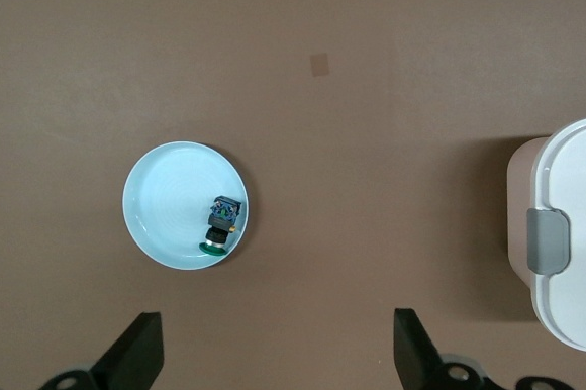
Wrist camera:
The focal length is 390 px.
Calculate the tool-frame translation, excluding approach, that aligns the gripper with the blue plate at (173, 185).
left 182 millimetres, then up 3 millimetres
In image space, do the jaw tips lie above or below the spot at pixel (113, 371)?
above
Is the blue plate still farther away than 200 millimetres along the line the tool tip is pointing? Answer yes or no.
yes
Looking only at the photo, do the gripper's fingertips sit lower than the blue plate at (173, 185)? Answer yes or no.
yes
